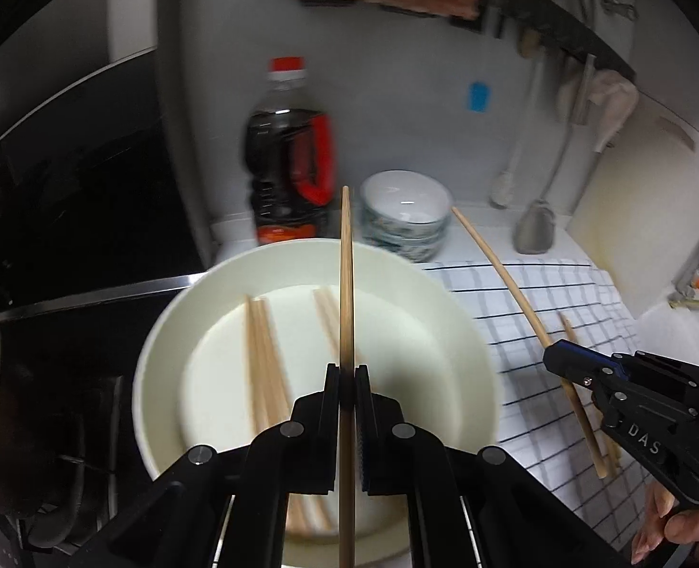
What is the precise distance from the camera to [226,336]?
10.79 inches

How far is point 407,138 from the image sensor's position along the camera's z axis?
0.364m

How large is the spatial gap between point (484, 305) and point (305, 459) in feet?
1.123

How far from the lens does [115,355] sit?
267 millimetres

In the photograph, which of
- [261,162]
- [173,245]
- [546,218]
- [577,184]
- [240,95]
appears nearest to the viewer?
[261,162]

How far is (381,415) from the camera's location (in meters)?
0.088

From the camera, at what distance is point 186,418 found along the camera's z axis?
21.2 centimetres

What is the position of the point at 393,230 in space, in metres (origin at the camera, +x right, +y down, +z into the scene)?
(0.051, -0.061, 0.331)

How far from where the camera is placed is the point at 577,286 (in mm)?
394

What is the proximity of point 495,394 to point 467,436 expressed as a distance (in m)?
0.046

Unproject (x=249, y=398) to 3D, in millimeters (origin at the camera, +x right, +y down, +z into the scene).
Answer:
(-88, 100, 233)

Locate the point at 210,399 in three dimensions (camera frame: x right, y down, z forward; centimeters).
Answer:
(-12.6, 10.2, 22.8)

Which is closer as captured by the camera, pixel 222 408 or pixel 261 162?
pixel 222 408

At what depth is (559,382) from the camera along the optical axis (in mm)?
284

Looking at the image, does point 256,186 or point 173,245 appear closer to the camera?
point 256,186

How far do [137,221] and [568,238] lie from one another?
780 millimetres

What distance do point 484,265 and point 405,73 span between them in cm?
28.1

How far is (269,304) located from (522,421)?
0.306 meters

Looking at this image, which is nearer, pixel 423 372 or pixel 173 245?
pixel 423 372

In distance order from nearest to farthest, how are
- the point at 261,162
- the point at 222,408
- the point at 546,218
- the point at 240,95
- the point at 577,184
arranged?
the point at 222,408 < the point at 261,162 < the point at 240,95 < the point at 546,218 < the point at 577,184

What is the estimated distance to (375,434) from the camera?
77 millimetres

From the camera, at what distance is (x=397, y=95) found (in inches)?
12.42

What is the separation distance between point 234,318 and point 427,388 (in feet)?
0.677
